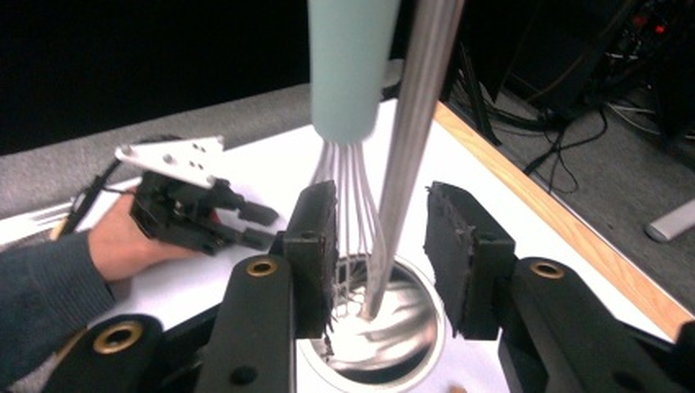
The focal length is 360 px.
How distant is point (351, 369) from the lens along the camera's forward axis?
0.32 metres

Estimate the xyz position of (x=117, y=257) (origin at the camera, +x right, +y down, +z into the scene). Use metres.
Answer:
(-0.206, 0.056, 0.317)

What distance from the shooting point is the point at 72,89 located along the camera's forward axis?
1.06 metres

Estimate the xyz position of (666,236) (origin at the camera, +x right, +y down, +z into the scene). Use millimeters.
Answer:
(1046, 134, 1158)

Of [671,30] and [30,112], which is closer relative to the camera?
[30,112]

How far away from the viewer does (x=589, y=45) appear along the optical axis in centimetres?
125.0

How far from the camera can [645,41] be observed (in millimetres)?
1470

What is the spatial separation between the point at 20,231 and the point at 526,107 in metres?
1.99

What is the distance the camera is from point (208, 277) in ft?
1.23

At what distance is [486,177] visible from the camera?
48.0 centimetres

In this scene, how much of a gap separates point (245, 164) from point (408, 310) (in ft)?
0.93

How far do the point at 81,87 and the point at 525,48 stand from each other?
5.331 ft

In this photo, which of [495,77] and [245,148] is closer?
[245,148]

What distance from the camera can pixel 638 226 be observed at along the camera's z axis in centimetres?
122.6

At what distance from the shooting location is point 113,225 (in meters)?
0.32

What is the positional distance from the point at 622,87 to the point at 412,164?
6.281ft

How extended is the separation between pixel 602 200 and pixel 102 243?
1.52m

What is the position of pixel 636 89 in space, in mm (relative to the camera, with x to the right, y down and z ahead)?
(1431, -527, 1746)

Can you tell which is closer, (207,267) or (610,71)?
(207,267)

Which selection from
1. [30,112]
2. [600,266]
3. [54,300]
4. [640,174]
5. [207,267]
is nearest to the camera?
[54,300]

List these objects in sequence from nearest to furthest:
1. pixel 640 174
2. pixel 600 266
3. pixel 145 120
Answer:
1. pixel 600 266
2. pixel 145 120
3. pixel 640 174

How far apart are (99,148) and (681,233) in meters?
2.09

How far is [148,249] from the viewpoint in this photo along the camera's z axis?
12.66 inches
